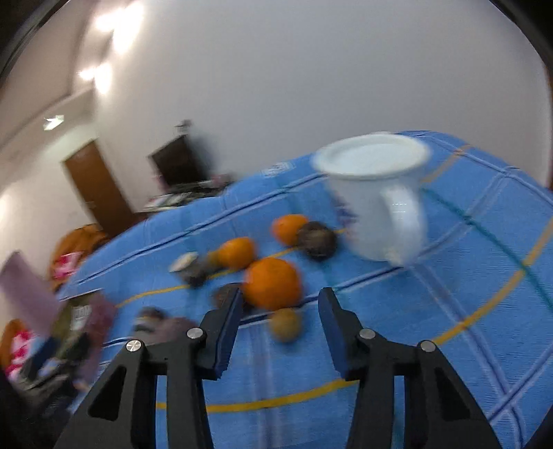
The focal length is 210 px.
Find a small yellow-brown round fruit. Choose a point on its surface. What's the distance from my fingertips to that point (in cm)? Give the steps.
Where the fingertips would meet: at (280, 296), depth ≈ 12.9 cm
Small yellow-brown round fruit: at (284, 325), depth ≈ 15.0 cm
Ahead = object depth − fingertip depth = 15.0 − 12.9 = 2.1 cm
Right of the fingertips ≈ 0.4 cm
Down from the fingertips ≈ 2.9 cm
Total distance = √(ahead² + right² + down²) = √(2.1² + 0.4² + 2.9²) = 3.6 cm
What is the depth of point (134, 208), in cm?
363.4
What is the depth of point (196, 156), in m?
1.698
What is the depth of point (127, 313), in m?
0.246
